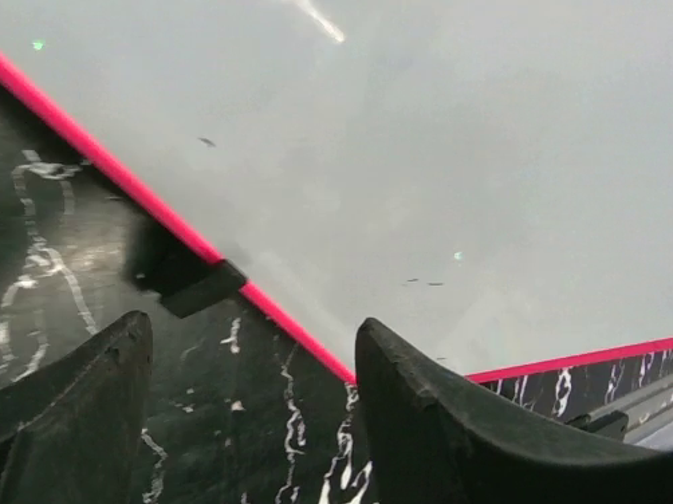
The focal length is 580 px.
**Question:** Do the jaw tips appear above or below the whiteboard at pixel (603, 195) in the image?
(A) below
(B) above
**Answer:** A

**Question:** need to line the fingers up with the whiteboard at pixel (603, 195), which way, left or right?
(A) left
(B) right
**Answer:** B

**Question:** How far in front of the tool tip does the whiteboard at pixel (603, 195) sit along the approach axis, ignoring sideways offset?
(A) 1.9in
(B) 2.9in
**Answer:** A

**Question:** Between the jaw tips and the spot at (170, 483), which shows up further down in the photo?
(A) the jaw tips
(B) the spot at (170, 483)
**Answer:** B

